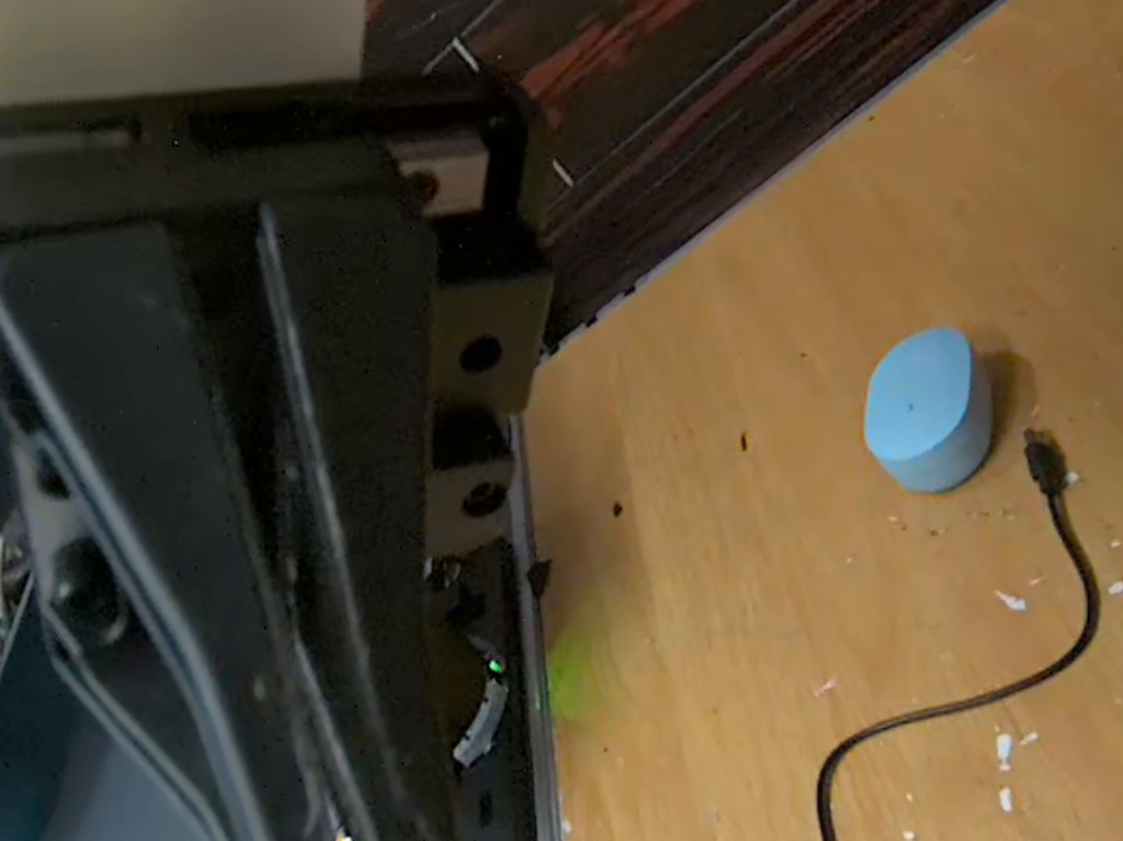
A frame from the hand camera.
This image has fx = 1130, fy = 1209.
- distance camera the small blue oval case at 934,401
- 0.40 m
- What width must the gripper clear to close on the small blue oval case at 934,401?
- 0.04 m
